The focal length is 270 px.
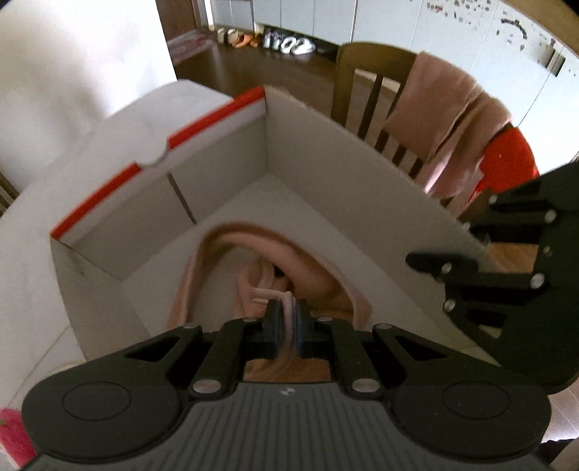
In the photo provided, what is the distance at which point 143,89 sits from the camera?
0.954 metres

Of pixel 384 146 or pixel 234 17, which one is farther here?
pixel 234 17

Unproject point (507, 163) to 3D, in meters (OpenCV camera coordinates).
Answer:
(0.383, -0.135, 0.340)

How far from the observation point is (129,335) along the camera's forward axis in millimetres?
176

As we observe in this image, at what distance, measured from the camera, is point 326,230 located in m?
0.263

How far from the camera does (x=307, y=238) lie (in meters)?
0.259

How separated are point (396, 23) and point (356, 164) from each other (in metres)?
1.724

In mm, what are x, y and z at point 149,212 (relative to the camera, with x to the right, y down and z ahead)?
(-115, -24, 204)

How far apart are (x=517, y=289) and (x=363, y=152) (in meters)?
0.129

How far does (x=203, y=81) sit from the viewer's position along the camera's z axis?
1.690 meters

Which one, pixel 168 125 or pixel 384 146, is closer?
pixel 168 125

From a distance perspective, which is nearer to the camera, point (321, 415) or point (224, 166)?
point (321, 415)

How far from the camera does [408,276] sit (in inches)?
8.51

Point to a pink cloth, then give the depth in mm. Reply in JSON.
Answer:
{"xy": [318, 275], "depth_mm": 196}

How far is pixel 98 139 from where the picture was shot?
0.336 meters

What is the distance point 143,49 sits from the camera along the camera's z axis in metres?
0.798

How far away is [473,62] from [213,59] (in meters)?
1.953

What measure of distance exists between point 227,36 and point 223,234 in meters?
2.607
